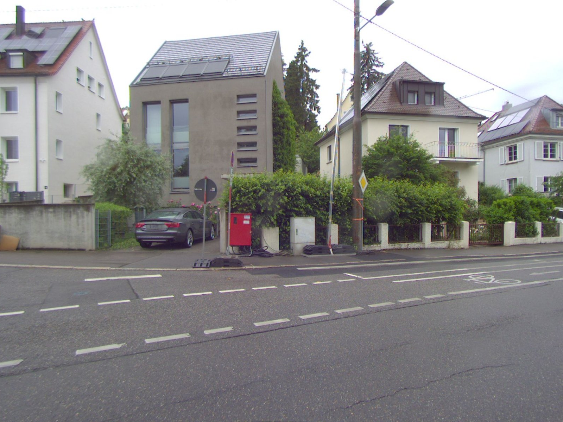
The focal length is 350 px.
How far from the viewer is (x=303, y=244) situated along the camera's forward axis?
1133 cm

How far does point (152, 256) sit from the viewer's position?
385 inches

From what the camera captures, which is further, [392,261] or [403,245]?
[403,245]

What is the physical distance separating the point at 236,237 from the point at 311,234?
8.55 feet

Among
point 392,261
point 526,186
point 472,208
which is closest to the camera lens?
point 392,261

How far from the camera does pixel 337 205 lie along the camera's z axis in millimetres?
12681

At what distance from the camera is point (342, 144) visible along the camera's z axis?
27721mm

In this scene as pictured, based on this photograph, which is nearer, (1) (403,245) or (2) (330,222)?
(2) (330,222)

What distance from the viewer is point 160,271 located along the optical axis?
25.9 ft

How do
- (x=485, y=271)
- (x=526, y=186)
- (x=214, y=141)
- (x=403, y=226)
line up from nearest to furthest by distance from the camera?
(x=485, y=271) → (x=403, y=226) → (x=214, y=141) → (x=526, y=186)

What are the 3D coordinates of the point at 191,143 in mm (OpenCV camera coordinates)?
(-4949, -3544, 18883)

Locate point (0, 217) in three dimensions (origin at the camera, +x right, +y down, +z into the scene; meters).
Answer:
(-9.53, 0.23, 11.54)

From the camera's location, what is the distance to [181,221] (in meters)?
11.8

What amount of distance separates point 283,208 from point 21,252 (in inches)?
314

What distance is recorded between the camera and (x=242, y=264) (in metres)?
8.79

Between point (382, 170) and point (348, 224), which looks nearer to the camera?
point (348, 224)

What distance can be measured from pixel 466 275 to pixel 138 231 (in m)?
9.85

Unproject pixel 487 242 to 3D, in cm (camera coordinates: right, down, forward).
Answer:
(1087, 158, 1859)

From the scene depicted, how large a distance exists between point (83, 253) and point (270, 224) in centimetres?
579

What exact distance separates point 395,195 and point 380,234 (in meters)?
1.68

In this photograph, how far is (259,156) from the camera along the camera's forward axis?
18.4m

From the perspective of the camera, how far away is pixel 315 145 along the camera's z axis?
4006 cm

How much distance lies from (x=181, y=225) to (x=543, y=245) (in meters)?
16.5
